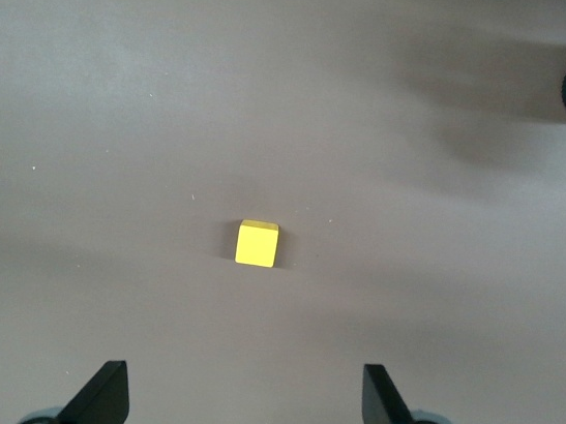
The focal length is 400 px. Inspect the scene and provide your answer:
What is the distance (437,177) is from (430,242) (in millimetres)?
91

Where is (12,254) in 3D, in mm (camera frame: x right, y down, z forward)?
(-386, 61, 558)

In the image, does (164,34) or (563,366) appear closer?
(164,34)

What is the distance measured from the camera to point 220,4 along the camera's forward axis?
1.687 feet

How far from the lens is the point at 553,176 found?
55.0 centimetres

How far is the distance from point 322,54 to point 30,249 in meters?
0.485

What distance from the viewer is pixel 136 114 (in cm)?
53.2

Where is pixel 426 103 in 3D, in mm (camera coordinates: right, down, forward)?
(189, -142, 535)

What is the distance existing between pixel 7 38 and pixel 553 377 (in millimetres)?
901

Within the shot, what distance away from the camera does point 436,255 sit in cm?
56.5

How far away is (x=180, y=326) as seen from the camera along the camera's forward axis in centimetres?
57.7

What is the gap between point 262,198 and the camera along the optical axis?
1.808 feet

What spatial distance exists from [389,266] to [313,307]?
0.407 feet

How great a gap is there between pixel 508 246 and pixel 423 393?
25.1cm

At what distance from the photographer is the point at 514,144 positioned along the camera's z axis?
0.543 m

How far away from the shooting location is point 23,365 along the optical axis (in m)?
0.583

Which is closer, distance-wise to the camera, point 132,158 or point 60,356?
point 132,158

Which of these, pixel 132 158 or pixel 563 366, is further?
pixel 563 366

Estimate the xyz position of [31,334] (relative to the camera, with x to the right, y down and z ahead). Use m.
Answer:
(-0.373, 0.182, 0.576)

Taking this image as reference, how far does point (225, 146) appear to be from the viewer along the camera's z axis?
540mm

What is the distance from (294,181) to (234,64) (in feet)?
0.560
